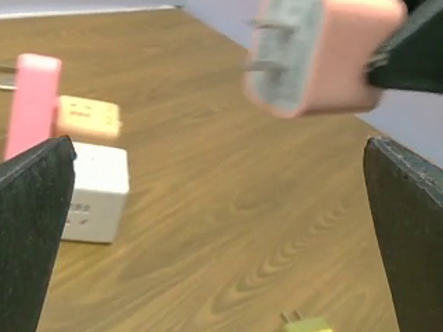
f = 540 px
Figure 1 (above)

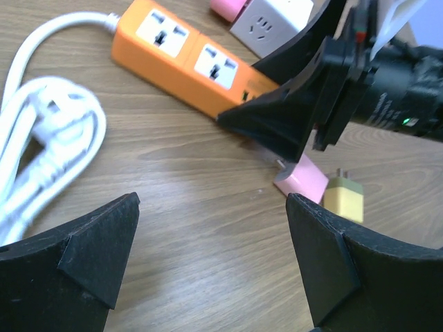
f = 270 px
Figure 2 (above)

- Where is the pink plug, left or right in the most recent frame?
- right
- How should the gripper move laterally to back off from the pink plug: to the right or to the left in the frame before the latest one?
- left
